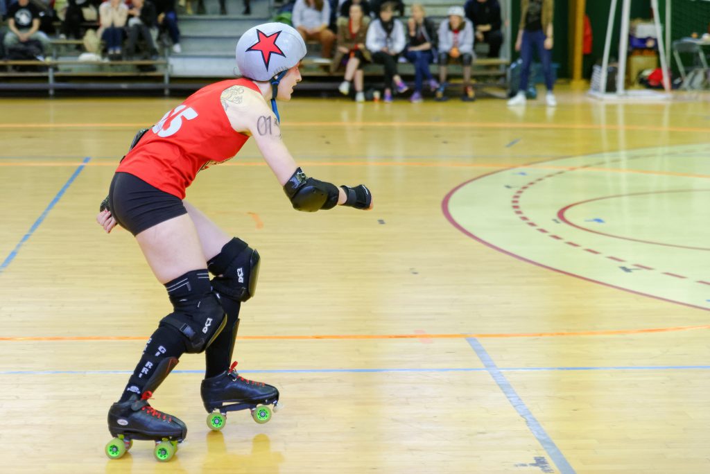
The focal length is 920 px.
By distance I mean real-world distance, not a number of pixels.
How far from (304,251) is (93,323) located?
1698 millimetres

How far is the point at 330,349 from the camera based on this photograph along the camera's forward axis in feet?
13.2

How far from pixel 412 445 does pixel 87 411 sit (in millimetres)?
1206

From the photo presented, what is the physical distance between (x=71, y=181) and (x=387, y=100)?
7.11 metres

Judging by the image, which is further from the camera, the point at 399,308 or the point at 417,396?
the point at 399,308

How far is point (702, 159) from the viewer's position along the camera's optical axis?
9227mm

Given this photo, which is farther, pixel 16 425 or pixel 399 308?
pixel 399 308

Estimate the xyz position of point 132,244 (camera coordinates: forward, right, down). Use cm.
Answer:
(597, -145, 5)

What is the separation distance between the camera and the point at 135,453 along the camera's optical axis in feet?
10.1

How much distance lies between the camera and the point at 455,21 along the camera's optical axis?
47.0 ft

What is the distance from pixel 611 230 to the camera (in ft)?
20.8

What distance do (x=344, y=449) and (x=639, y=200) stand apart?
4.98m

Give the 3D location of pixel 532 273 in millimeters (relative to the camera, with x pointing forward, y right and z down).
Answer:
(5301, 1028, 210)

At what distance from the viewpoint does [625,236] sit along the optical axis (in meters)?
6.17

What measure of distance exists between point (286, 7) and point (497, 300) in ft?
37.2

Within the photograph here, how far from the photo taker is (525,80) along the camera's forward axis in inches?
550

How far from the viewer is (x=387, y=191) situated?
7637mm

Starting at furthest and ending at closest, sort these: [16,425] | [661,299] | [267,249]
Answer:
1. [267,249]
2. [661,299]
3. [16,425]

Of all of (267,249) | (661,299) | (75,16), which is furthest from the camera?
(75,16)

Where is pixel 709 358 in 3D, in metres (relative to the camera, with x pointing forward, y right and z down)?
(3.90, 1.51, 0.52)

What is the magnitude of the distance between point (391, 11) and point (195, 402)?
1157cm

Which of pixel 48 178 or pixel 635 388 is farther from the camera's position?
pixel 48 178

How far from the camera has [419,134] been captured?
10797 millimetres
